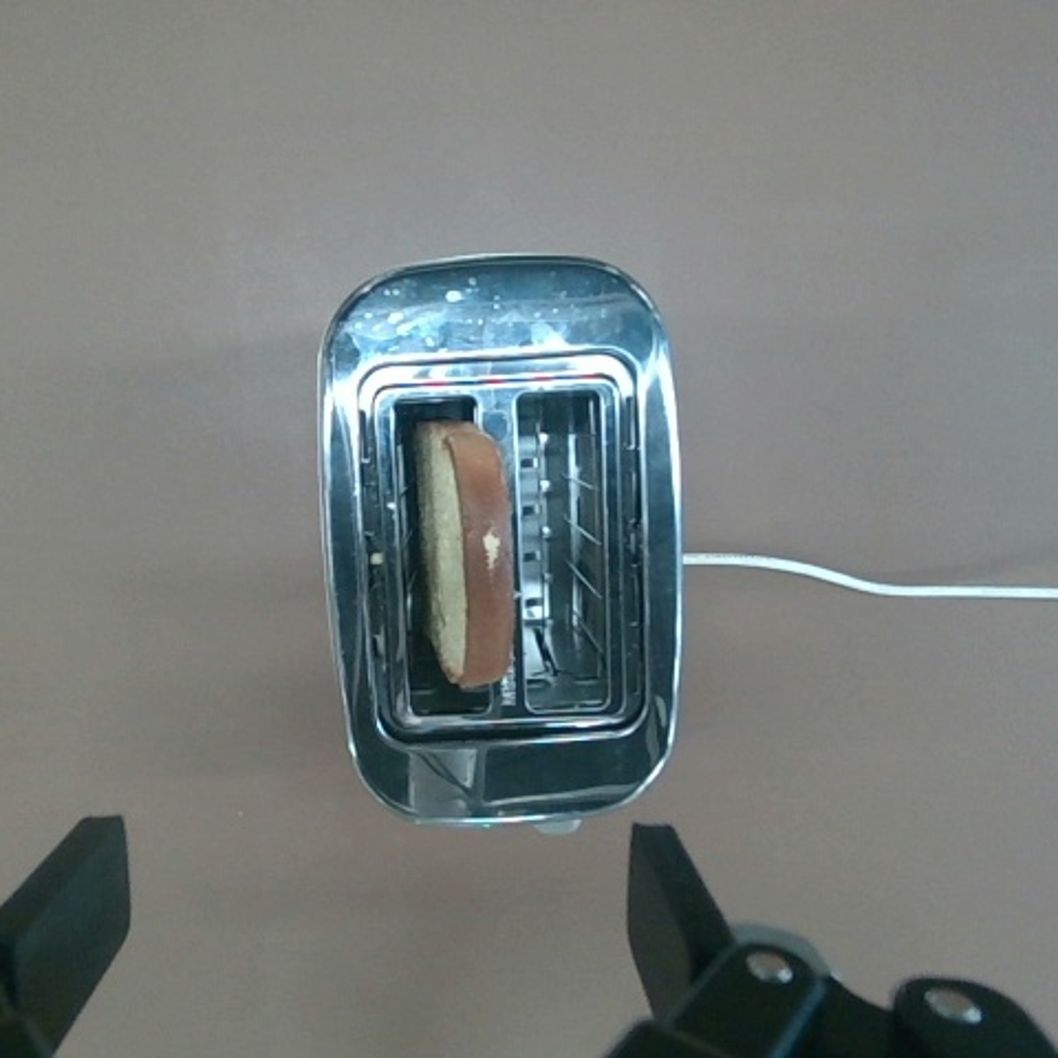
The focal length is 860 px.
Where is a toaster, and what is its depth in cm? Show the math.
Position in the image: (543, 351)
Opposite edges: (494, 256), (509, 820)
Span in the image = sqrt((509 - 494)^2 + (820 - 256)^2) = 564 px
Actual span: about 24.6 cm
Distance from the camera = focal length * actual span / span in the image = 860 * 24.6 / 564 = 37.5 cm
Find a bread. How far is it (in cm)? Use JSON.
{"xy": [466, 505], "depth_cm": 31.2}
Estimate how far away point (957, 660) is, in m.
0.56
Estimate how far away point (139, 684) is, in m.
0.56
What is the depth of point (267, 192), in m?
0.52
